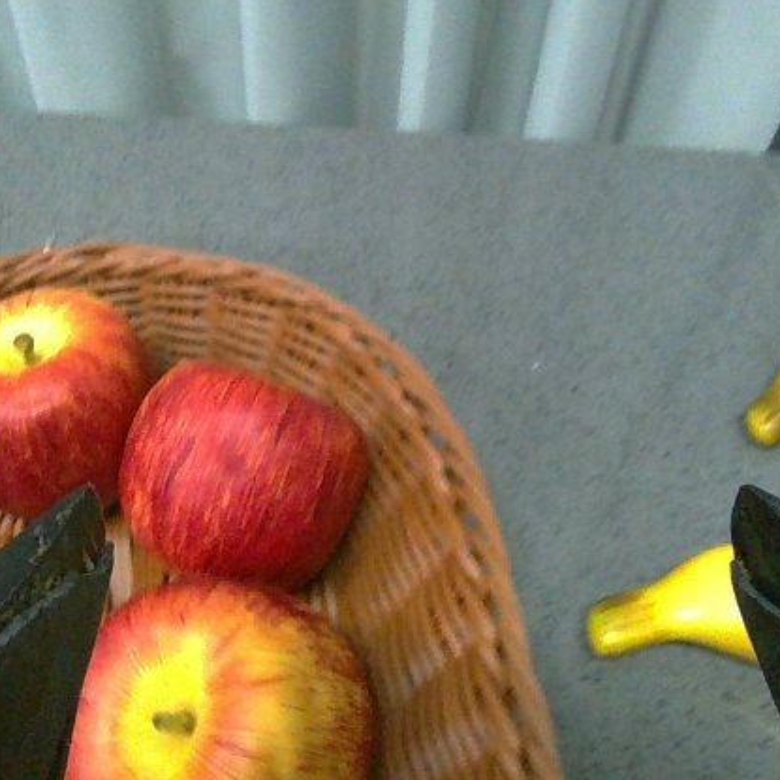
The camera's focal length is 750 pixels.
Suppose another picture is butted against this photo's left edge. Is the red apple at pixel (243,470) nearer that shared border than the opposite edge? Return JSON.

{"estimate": "yes"}

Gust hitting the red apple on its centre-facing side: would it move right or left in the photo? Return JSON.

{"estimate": "left"}

